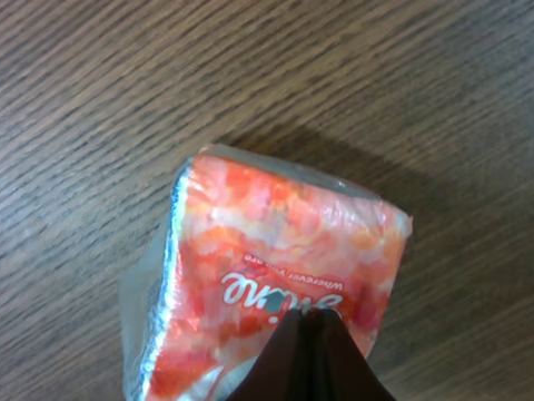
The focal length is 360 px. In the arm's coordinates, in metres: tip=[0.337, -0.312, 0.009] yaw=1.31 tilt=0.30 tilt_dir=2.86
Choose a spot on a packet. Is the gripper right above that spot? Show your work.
Packet: at (279, 240)
Going straight down, the gripper lands at: (310, 300)
Error right in the picture ~ -0.007 m
Error up in the picture ~ 0.026 m
Picture right, in the arm's axes = (cos(yaw), sin(yaw)) = (cos(1.31), sin(1.31)) = (0.258, 0.966)
Picture up, in the arm's axes = (-sin(yaw), cos(yaw)) = (-0.966, 0.258)
Move = error right * picture right + error up * picture up = -0.007 * (0.258, 0.966) + 0.026 * (-0.966, 0.258) = (-0.027, 0.000) m
Target = tip + move = (0.337, -0.312) + (-0.027, 0.000) = (0.310, -0.312) m
Distance to move = sqrt((-0.027)**2 + 0.000**2) = 0.027 m
Lined up (within 0.02 m)? 0.027 >= 0.02, so no
